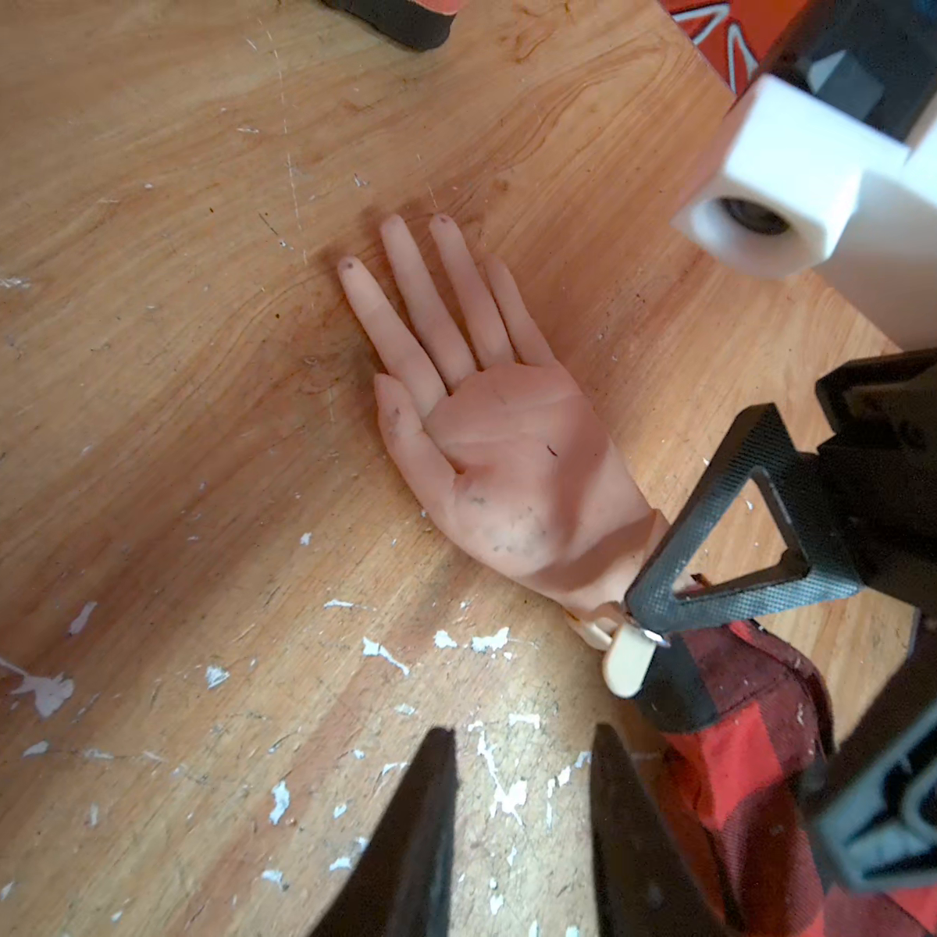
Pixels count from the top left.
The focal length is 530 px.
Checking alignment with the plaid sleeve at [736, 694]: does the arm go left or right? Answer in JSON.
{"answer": "right"}
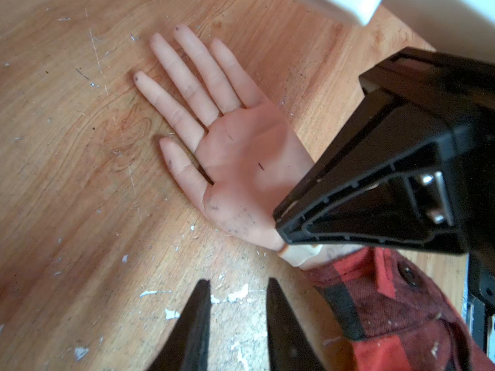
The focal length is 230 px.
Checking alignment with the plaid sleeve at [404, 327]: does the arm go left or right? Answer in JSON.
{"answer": "right"}
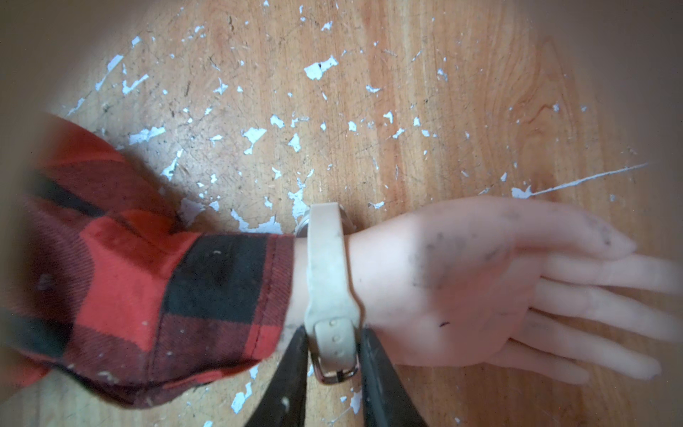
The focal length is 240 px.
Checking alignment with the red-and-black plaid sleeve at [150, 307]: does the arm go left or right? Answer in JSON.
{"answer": "left"}
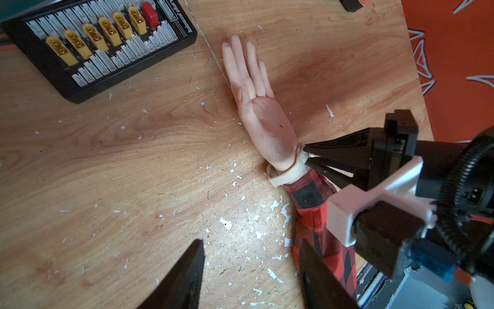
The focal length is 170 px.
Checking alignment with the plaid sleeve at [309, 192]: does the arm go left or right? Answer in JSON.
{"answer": "right"}
